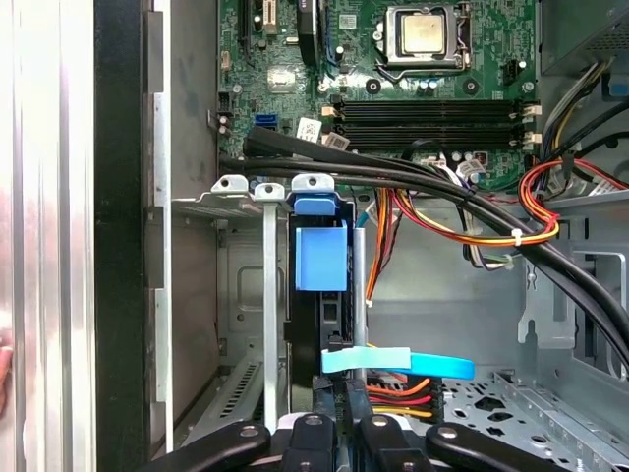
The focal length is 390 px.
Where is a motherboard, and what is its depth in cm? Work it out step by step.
Pixel: (385, 74)
Edges: (219, 95), (536, 95)
Size in the image = 536 - 219 = 317 px
Actual size ≈ 24.3 cm
Distance = focal length · actual size / size in the image = 390 · 24.3 / 317 = 29.9 cm
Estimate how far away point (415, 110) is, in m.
0.291
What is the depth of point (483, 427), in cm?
23.2
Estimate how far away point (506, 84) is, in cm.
29.3
